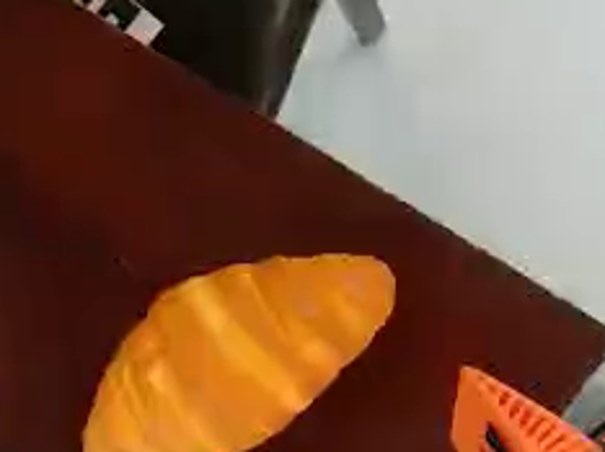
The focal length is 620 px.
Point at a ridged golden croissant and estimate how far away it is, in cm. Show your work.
Pixel: (236, 349)
Edge pixels: (93, 406), (390, 307)
Apparent span = sqrt((390 - 93)**2 + (406 - 307)**2) = 313 px
Real span ~ 12.0 cm
Distance = focal length * real span / apparent span = 620 * 12.0 / 313 = 23.8 cm
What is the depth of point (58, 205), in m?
0.281
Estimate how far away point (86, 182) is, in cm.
27.7
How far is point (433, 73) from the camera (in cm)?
88.1
